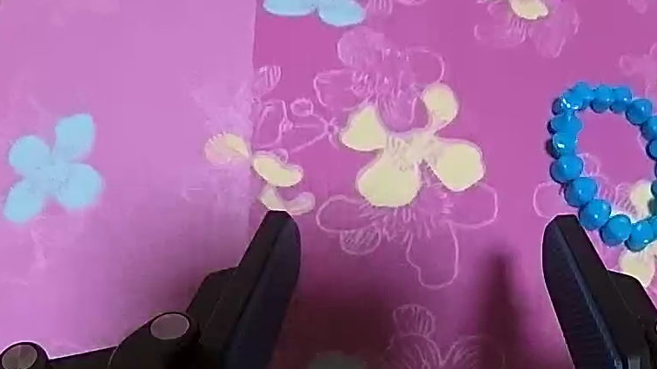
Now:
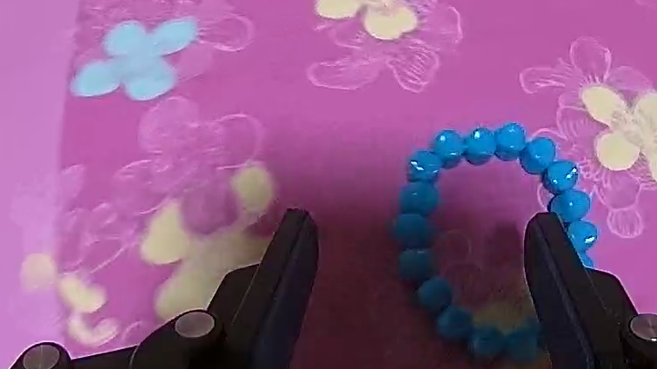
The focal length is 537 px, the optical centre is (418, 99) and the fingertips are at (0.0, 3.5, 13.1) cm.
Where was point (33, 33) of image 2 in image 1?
out of view
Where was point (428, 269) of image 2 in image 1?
[575, 173]
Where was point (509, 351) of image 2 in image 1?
[634, 237]
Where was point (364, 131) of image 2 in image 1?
[519, 77]
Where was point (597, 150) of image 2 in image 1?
out of view
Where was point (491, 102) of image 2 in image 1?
[603, 73]
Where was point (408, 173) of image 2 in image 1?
[555, 108]
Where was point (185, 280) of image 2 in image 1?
[385, 165]
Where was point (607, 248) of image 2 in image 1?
out of view
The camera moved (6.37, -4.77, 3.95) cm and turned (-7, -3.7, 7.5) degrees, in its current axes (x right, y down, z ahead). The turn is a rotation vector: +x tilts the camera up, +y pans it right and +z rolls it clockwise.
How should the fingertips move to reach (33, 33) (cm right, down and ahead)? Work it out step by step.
In image 1: out of view, so can't triangulate
Estimated depth ≈ 16.0 cm
Right of the camera ≈ -14.3 cm
Down from the camera ≈ -2.4 cm
From the fingertips = (right, down, depth) - fingertips = (-14.3, -2.4, 16.0) - (0.0, 3.5, 13.1) = (-14.3, -5.9, 2.9) cm
Would the fingertips close on that exact spot? no
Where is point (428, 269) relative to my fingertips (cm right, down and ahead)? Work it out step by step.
In image 1: (575, 173)
Lens distortion: small
With the camera's turn undone = (575, 173) rotated by (7, 3.7, -7.5) degrees = (616, 84)
Parallax in x = 616 - 428 = 188 px
Pixels from centre = 616 - 418 = 198 px
Depth = (focal length × move right - pixels from centre × move ahead) / parallax = (537 × 6.37 - 198 × 3.95) / 188 = (3420.69 - 782.1) / 188 = 2638.59 / 188 = 14.0 cm
Right of the camera ≈ 0.3 cm
Down from the camera ≈ 4.6 cm
From the fingertips = (right, down, depth) - fingertips = (0.3, 4.6, 14.0) - (0.0, 3.5, 13.1) = (0.3, 1.1, 0.9) cm
Would the fingertips close on that exact spot? maybe
